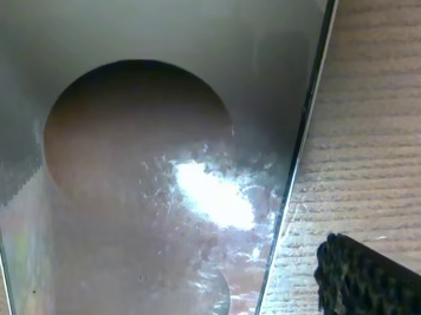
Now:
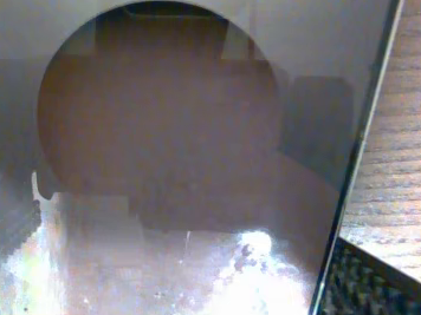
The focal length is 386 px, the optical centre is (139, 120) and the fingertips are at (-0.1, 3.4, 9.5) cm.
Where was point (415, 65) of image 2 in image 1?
[336, 99]
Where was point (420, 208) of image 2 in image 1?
[343, 206]
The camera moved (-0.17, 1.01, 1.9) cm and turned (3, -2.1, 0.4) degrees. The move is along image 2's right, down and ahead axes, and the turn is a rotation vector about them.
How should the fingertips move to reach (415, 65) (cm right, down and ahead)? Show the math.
Same point in image 1: (336, 99)
Lens distortion: small
With the camera's turn undone = (336, 99) rotated by (-3, 2.1, -0.4) degrees = (354, 118)
Disparity in x = 354 - 415 = -61 px
Pixels from centre = 354 - 139 = 215 px
Depth = (focal length * move right - pixels from centre * move ahead) / disparity = (386 * (-0.17) - 215 * 1.9) / (-61) = (-65.62 - 408.5) / (-61) = -474.12 / (-61) = 7.8 cm
Right of the camera = (x - centre x) * depth / focal length = (415 - 139) * 7.8 / 386 = 5.6 cm
Down from the camera = (y - centre y) * depth / focal length = (65 - 120) * 7.8 / 386 = -1.1 cm
Offset = (right, down, depth) - fingertips = (5.6, -1.1, 7.8) - (-0.1, 3.4, 9.5) = (5.7, -4.5, -1.7) cm
Would closing now pinch that exact spot? no
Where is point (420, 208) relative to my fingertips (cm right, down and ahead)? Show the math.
Same point in image 1: (343, 206)
Lens distortion: small
With the camera's turn undone = (343, 206) rotated by (-3, 2.1, -0.4) degrees = (365, 228)
Disparity in x = 365 - 420 = -55 px
Pixels from centre = 365 - 139 = 226 px
Depth = (focal length * move right - pixels from centre * move ahead) / disparity = (386 * (-0.17) - 226 * 1.9) / (-55) = (-65.62 - 429.4) / (-55) = -495.02 / (-55) = 9.0 cm
Right of the camera: about 6.7 cm
Down from the camera: about 2.1 cm
Offset = (right, down, depth) - fingertips = (6.7, 2.1, 9.0) - (-0.1, 3.4, 9.5) = (6.8, -1.3, -0.5) cm
Would closing now pinch that exact spot? no
